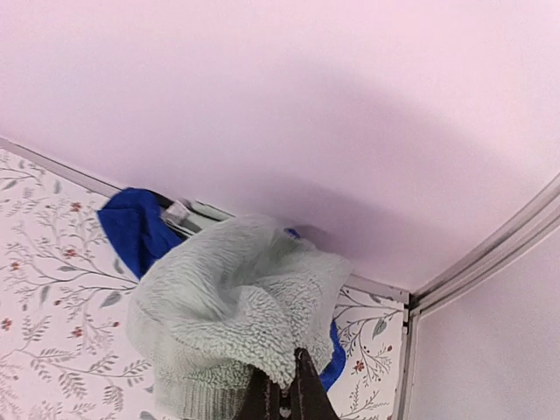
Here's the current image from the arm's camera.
Checking point 51,94 against point 77,368, the farther from the camera turns out to be point 51,94.
By my estimate, point 146,108 is 28.3 centimetres from the camera.
Behind point 243,68, at a greater camera distance, sits point 252,118, by 3.7 centimetres.
Checking point 220,67 against point 373,404, the one with less depth is point 220,67.
Taking depth into account, point 146,108 and point 252,118 are 12.0 centimetres apart.
